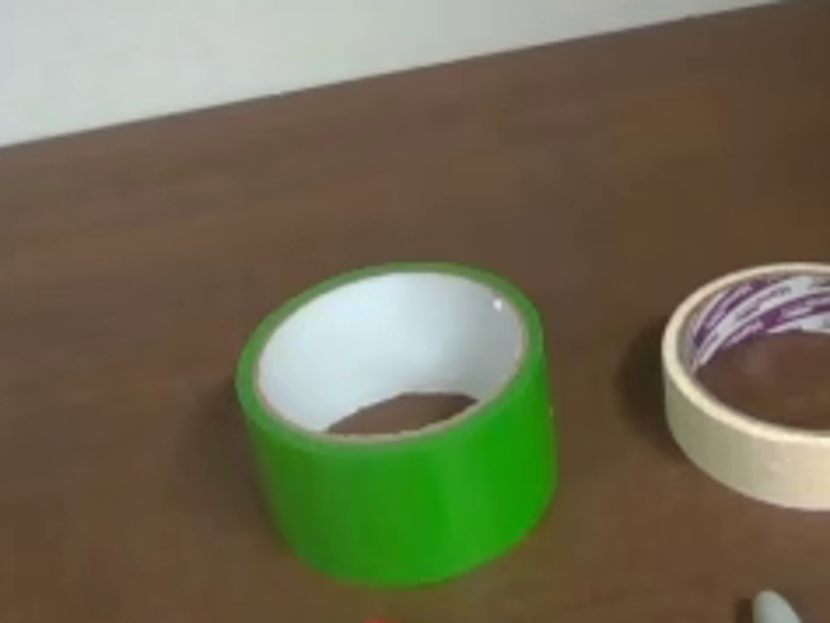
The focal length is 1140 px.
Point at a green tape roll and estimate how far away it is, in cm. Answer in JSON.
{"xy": [400, 509], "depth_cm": 30.6}
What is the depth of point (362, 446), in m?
0.299
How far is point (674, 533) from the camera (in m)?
0.325
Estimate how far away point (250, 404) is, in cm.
32.1
